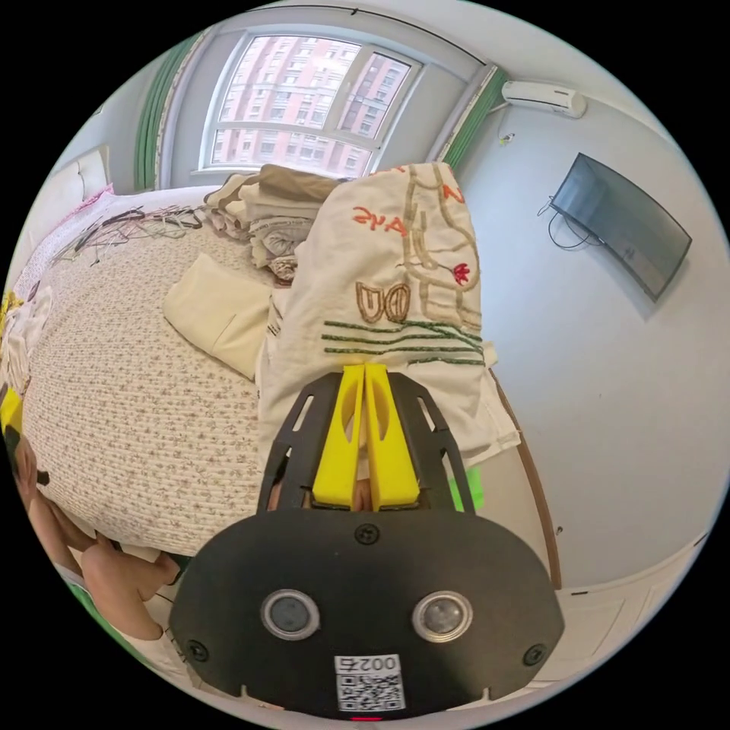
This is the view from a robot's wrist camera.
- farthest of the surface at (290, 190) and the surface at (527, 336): the surface at (527, 336)
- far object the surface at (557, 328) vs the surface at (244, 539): the surface at (557, 328)
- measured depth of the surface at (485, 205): 1.737m
